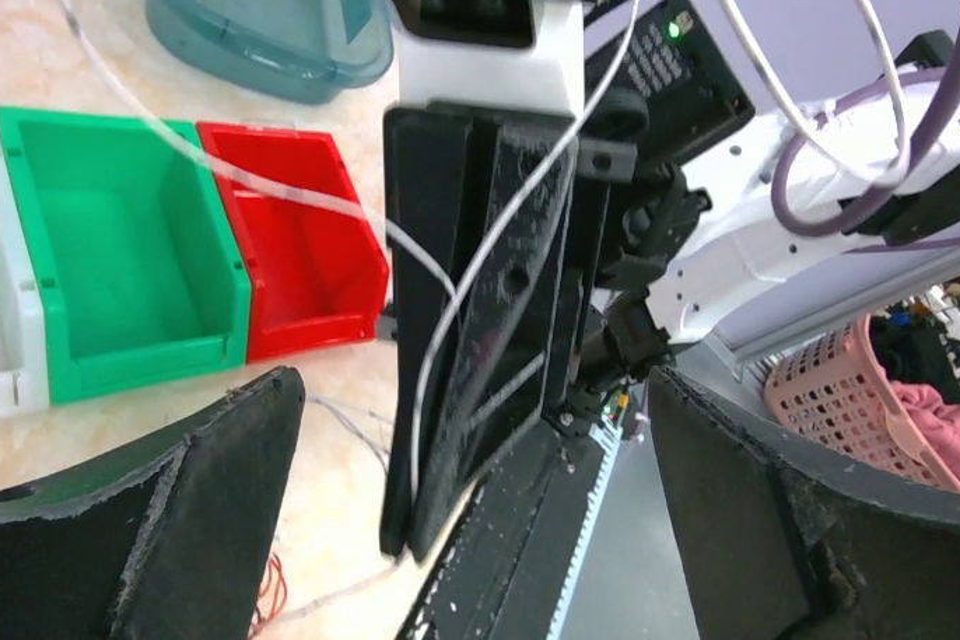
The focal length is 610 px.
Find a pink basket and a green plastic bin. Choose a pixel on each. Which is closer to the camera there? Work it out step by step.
Pink basket: pixel (830, 398), depth ~ 86.8 cm
Green plastic bin: pixel (133, 254), depth ~ 45.4 cm
Compare the depths: 45.4 < 86.8
Closer to the camera: green plastic bin
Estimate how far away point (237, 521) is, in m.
0.109
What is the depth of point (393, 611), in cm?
45.3
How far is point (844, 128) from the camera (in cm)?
33.0
